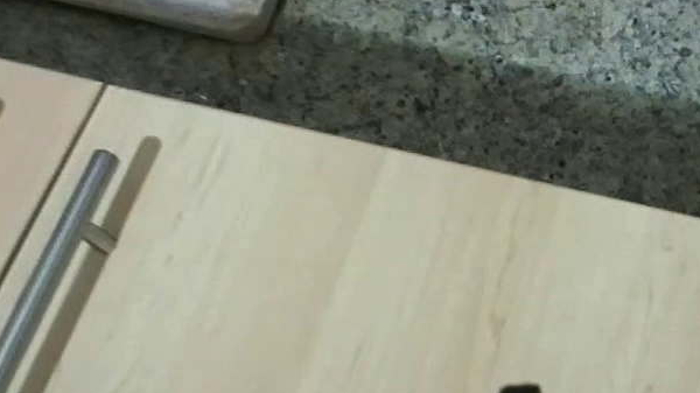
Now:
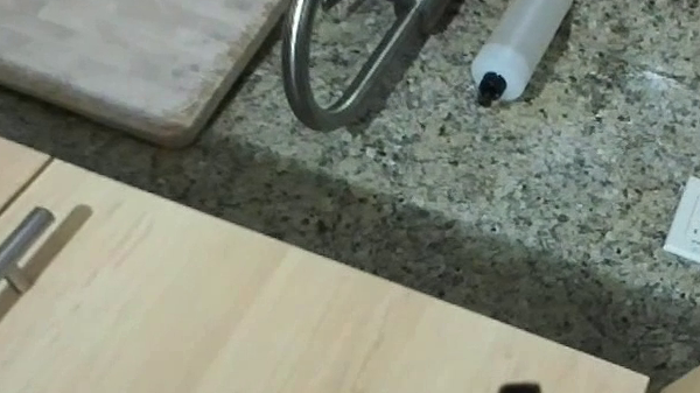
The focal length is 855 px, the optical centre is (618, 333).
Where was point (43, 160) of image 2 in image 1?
[96, 90]
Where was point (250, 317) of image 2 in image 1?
[360, 244]
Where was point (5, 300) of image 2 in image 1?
[92, 263]
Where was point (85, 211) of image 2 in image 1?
[154, 144]
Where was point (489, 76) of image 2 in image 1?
out of view
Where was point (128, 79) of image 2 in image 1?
out of view
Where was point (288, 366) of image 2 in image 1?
[414, 298]
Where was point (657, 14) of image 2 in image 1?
out of view
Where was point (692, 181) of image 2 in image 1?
out of view
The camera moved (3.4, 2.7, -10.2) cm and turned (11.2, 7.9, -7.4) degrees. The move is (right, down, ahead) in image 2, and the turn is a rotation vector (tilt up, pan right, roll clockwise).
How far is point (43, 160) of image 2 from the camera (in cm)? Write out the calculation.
Same point in image 1: (96, 90)
Lens distortion: small
Without the rotation = (96, 90) rotated by (-11.2, -7.9, 7.4) degrees = (-24, 173)
Parallax in x = -24 - 43 = -67 px
Pixels from centre = -24 - 618 = -642 px
Depth = (focal length · move right - pixels from centre · move ahead) / parallax = (855 · 3.4 - (-642) · (-10.2)) / (-67) = (2907 - 6548.4) / (-67) = -3641.4 / (-67) = 54.3 cm
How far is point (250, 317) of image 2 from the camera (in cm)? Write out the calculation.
Same point in image 1: (360, 244)
Lens distortion: small
Without the rotation = (360, 244) rotated by (-11.2, -7.9, 7.4) degrees = (230, 369)
Parallax in y = 369 - 317 = 52 px
Pixels from centre = 369 - 333 = 36 px
Depth = (focal length · move down - pixels from centre · move ahead) / parallax = (855 · 2.7 - 36 · (-10.2)) / 52 = (2308.5 - (-367.2)) / 52 = 2675.7 / 52 = 51.5 cm
